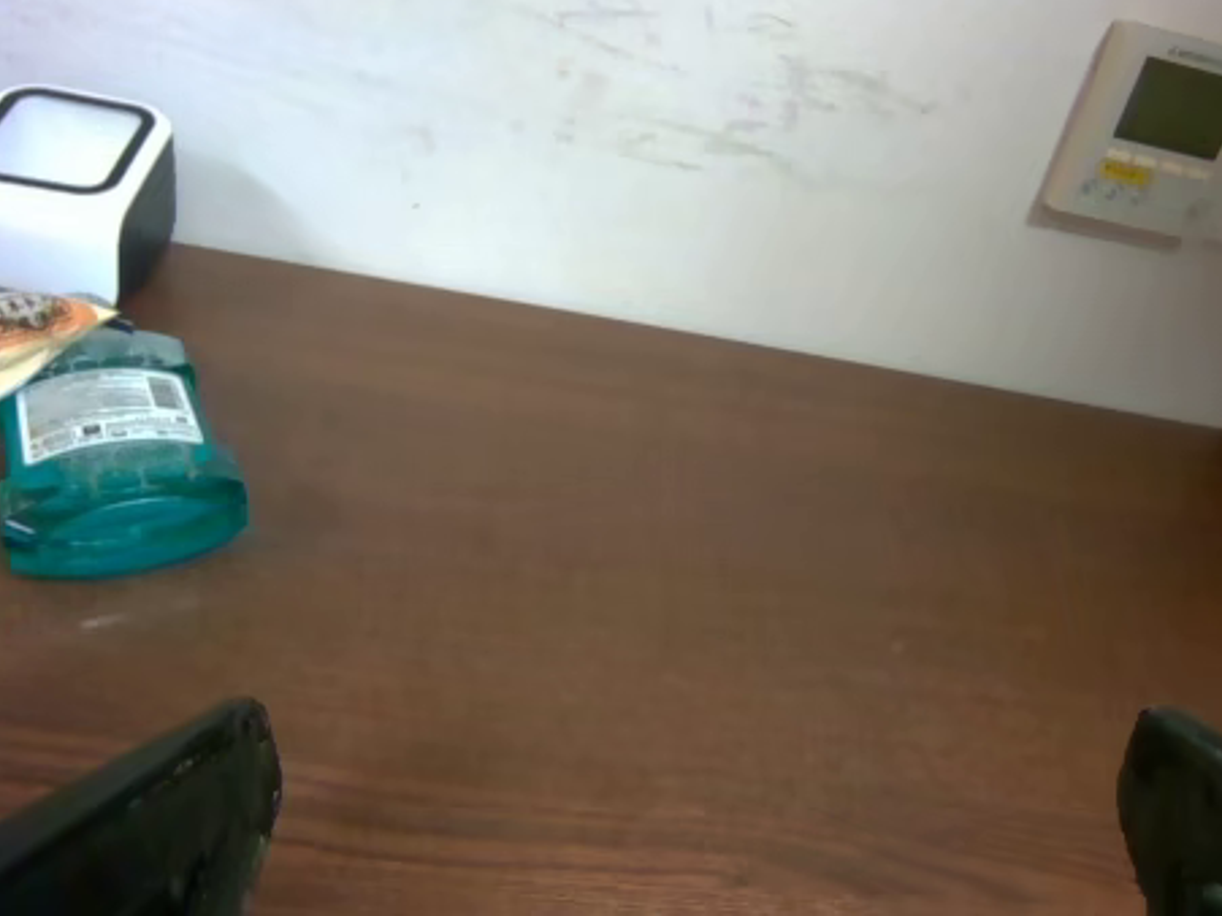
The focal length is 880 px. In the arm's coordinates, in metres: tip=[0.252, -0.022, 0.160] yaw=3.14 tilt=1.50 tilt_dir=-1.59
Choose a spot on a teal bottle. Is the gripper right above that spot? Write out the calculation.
Teal bottle: at (123, 486)
Where the gripper would land: below the image
Offset right in the image ≈ -0.179 m
Offset up in the image ≈ 0.194 m
Image right, in the arm's axes = (cos(yaw), sin(yaw)) = (cos(3.14), sin(3.14)) = (-1.000, 0.002)
Image up, in the arm's axes = (-sin(yaw), cos(yaw)) = (-0.002, -1.000)
Move = offset right × image right + offset up × image up = -0.179 × (-1.000, 0.002) + 0.194 × (-0.002, -1.000) = (0.179, -0.194) m
New position = tip + move = (0.252, -0.022) + (0.179, -0.194) = (0.431, -0.216) m
Length of the move = √(0.179² + (-0.194)²) = 0.264 m
Lined up (within 0.02 m)? 0.264 ≥ 0.02, so no
